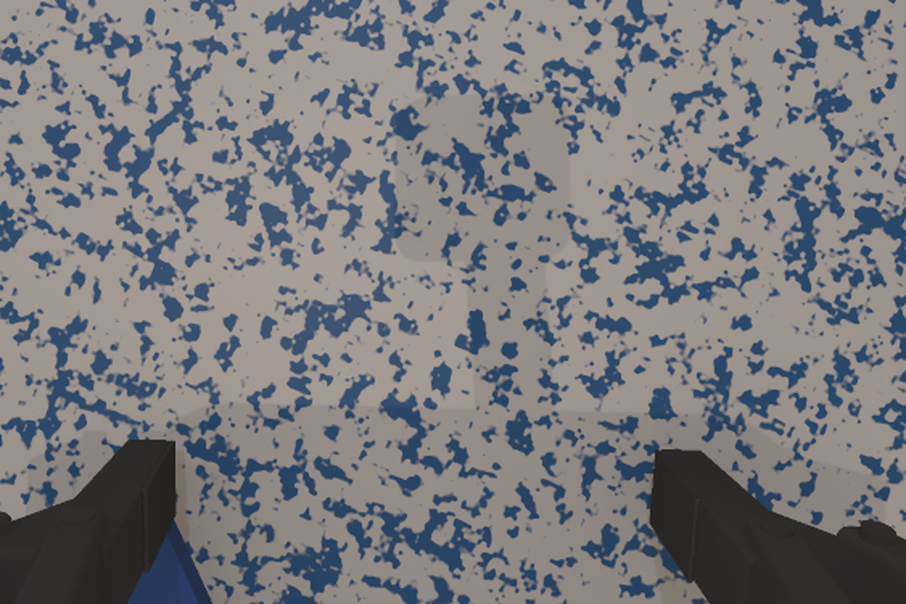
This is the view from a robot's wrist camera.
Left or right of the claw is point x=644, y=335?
right
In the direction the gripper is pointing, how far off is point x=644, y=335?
about 0.7 centimetres
